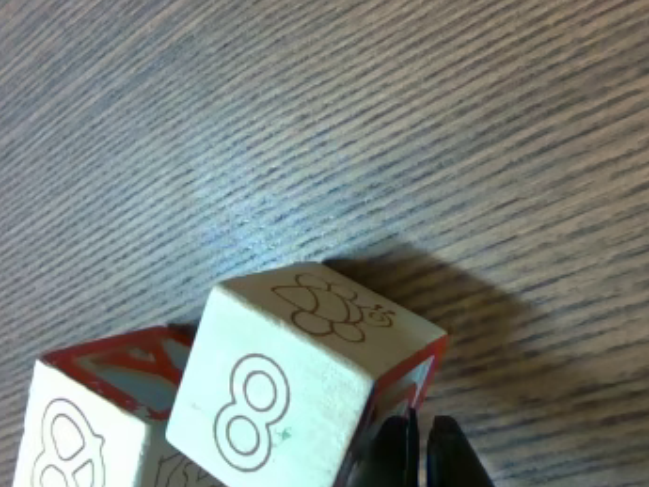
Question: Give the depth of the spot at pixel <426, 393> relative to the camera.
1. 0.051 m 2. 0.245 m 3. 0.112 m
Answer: 3. 0.112 m

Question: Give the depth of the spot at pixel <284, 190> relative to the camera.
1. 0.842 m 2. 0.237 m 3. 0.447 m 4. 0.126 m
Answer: 4. 0.126 m

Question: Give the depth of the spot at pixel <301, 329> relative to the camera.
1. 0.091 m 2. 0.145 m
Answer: 1. 0.091 m

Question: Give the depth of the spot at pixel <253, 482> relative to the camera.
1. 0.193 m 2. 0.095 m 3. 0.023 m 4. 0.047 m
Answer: 2. 0.095 m

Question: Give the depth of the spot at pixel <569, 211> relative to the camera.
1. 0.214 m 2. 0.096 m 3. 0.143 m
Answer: 2. 0.096 m

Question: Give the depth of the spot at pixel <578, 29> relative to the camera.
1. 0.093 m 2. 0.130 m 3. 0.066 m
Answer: 1. 0.093 m

